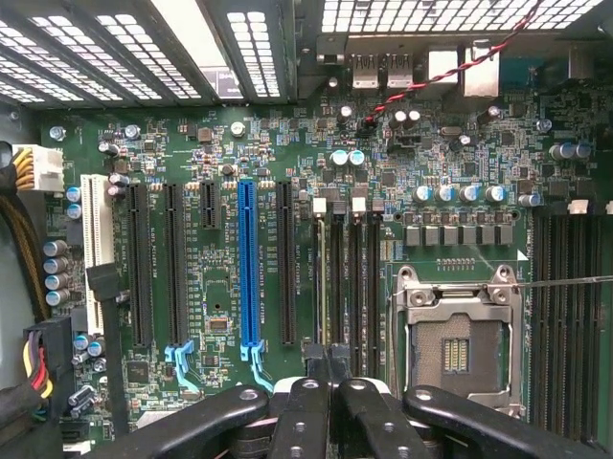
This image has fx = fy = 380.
the motherboard @ x=220, y=190 camera distance (centimetres): 21.1
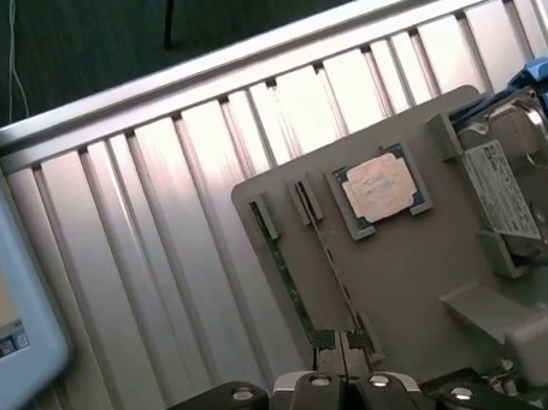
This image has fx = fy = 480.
the ram @ x=337, y=278 camera distance (centimetres): 33.8
